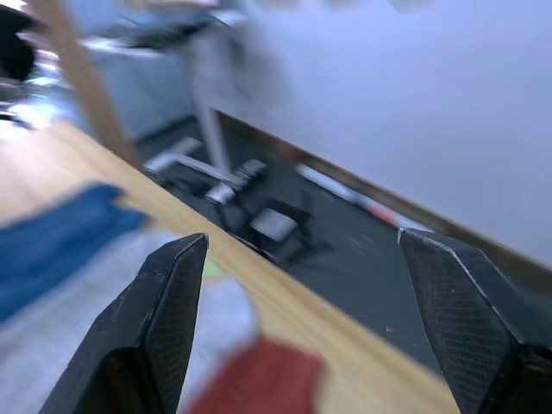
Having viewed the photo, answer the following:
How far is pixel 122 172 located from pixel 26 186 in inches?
5.32

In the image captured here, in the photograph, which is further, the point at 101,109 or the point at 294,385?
the point at 101,109

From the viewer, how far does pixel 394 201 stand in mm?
1156

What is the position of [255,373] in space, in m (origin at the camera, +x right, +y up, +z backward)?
(-0.014, -0.115, -0.229)

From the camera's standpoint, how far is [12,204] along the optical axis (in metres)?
0.422

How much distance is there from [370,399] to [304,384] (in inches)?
1.67

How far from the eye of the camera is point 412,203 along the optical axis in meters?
1.109

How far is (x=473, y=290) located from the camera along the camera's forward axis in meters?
0.067

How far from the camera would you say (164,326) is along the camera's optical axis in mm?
68

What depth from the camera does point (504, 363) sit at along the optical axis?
0.059 m

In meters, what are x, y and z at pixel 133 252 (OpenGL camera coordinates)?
(-0.136, -0.045, -0.318)

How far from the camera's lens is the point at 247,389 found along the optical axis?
8.67 inches

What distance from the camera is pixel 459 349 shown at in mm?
72

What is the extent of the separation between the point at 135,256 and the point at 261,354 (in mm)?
155

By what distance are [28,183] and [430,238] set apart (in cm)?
53.0

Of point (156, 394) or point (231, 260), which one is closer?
point (156, 394)

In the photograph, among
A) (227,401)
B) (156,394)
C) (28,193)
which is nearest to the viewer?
(156,394)

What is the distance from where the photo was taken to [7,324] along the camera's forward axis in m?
0.278

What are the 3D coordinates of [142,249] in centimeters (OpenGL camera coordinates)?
(-12.8, -4.3, -32.0)

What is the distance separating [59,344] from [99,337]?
25.4cm

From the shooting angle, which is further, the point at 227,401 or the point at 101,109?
the point at 101,109

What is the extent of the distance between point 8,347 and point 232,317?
181mm

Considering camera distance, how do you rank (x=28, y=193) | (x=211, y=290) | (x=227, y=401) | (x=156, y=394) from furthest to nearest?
(x=28, y=193)
(x=211, y=290)
(x=227, y=401)
(x=156, y=394)
